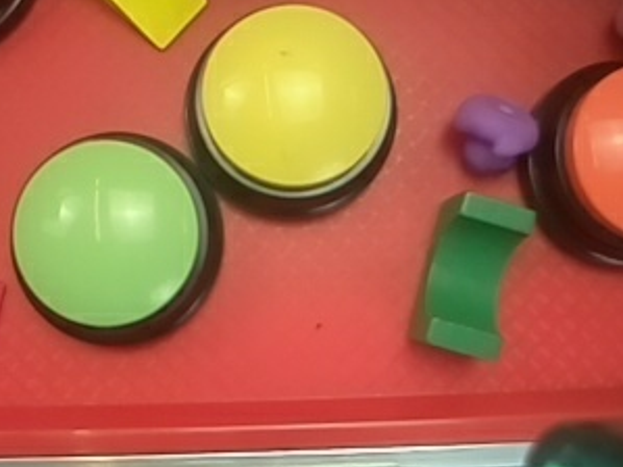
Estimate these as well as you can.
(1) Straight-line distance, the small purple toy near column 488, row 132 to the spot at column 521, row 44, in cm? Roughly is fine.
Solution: Estimated: 6 cm.
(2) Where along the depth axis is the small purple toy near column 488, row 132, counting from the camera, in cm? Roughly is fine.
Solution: Roughly 28 cm from the viewpoint.
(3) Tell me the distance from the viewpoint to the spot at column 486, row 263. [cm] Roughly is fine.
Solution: 28 cm, roughly.
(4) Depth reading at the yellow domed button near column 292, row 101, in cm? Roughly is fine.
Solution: I'd estimate 26 cm.
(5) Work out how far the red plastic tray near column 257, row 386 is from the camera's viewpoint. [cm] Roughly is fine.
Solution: It's roughly 28 cm from the lens.
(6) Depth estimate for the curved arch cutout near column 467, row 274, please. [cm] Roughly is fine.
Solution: 28 cm.
